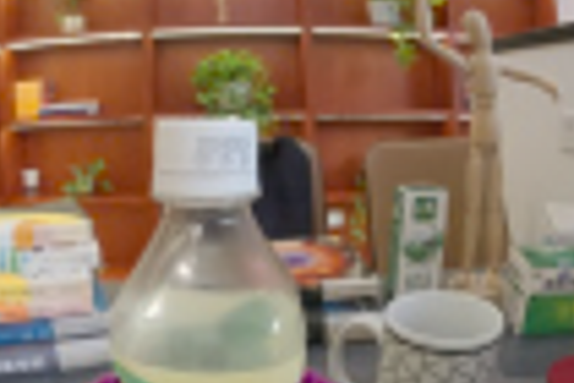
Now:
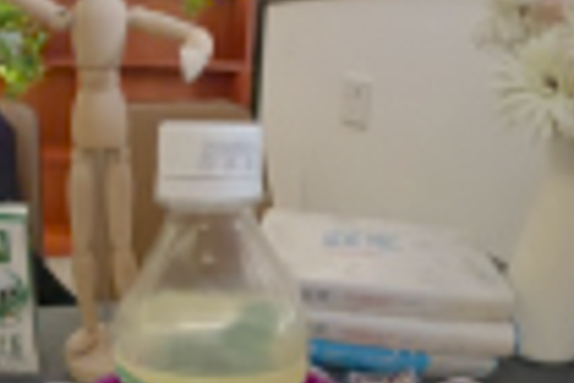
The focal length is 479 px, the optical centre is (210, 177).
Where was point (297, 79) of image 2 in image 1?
[522, 118]
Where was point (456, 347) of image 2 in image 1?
out of view
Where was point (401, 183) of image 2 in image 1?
out of view
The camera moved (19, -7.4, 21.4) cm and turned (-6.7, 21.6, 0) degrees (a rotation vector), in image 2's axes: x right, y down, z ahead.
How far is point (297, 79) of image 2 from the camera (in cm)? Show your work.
Same point in image 1: (522, 118)
Lens distortion: too large to triangulate
Depth by eye ≈ 110.7 cm
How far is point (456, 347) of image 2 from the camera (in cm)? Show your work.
Same point in image 1: out of view, so can't triangulate
Depth by eye ≈ 33.1 cm
